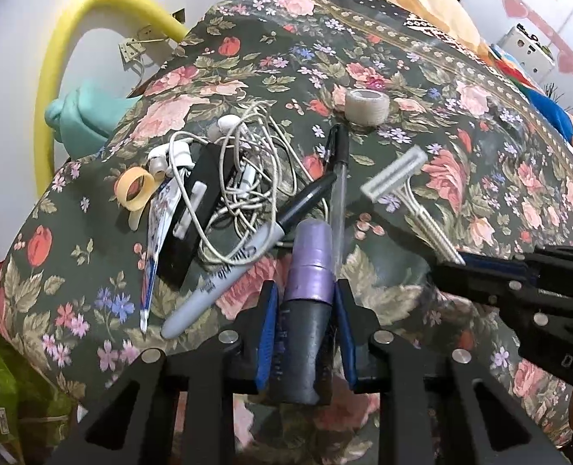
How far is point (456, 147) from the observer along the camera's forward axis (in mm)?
184

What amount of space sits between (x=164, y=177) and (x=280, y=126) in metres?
0.083

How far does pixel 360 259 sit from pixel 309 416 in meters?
0.086

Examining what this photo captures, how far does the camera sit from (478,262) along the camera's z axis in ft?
0.366

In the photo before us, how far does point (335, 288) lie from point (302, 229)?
0.034 m

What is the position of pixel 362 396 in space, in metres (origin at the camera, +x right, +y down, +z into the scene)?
(0.034, 0.077, 0.100)

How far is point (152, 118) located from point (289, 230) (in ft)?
0.410

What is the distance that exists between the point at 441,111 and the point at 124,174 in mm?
315

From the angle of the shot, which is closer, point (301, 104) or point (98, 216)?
point (98, 216)

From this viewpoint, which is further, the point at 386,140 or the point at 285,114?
the point at 386,140

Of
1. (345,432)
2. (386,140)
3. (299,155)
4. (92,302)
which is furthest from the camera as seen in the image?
(386,140)

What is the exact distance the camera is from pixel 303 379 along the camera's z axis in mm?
85

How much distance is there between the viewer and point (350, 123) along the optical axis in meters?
0.209

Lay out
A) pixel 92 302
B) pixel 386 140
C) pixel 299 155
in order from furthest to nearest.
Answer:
1. pixel 386 140
2. pixel 299 155
3. pixel 92 302

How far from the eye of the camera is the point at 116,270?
12.8cm

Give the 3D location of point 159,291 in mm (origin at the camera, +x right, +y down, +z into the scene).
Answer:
(-69, 32, 126)

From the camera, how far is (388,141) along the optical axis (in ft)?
0.645

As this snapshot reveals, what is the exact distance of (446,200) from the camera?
15.3cm

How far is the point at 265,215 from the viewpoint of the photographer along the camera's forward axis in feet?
0.468

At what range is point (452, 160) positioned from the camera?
0.566 ft

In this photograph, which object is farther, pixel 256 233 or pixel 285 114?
pixel 285 114

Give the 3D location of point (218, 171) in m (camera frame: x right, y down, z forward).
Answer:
(-0.036, -0.032, 0.131)

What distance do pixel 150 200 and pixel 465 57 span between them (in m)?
0.441
